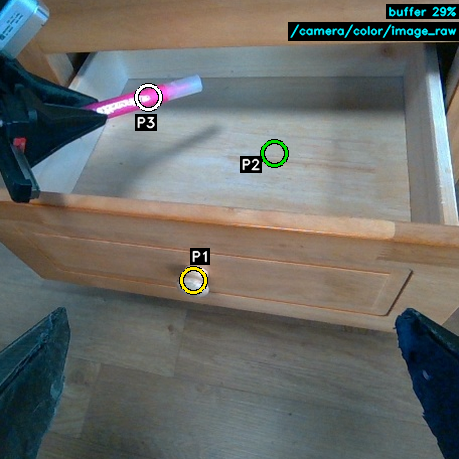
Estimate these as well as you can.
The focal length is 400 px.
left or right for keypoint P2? Right.
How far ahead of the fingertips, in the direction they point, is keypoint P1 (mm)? 162 millimeters.
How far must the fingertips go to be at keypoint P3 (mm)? 267 millimeters.
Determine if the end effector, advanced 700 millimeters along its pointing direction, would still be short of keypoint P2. No.
